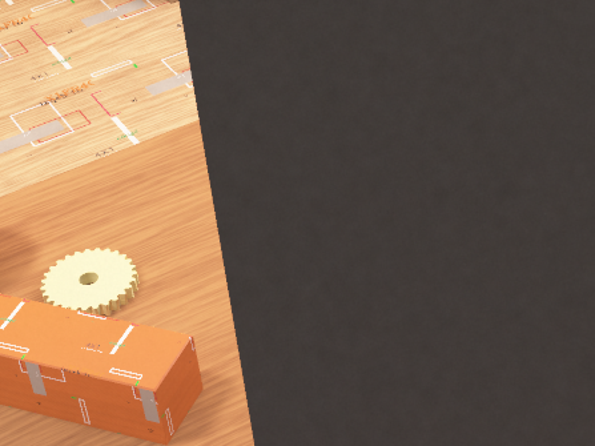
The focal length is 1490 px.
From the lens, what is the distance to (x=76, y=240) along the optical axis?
0.850 meters

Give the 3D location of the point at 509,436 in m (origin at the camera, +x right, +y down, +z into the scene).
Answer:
(0.068, 0.068, 0.475)

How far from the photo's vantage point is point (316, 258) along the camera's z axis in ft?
1.379

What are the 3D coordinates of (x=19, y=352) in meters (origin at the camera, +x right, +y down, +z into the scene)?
(-0.134, 0.062, 0.724)

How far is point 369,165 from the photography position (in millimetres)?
403

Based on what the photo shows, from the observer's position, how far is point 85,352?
0.719 metres

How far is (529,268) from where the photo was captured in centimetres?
43.3

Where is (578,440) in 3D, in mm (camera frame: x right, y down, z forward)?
(91, 70, 480)

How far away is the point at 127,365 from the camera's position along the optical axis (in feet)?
2.325

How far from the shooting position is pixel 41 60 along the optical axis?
88.56 inches

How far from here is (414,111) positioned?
1.292ft

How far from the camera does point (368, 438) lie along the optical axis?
0.467 metres
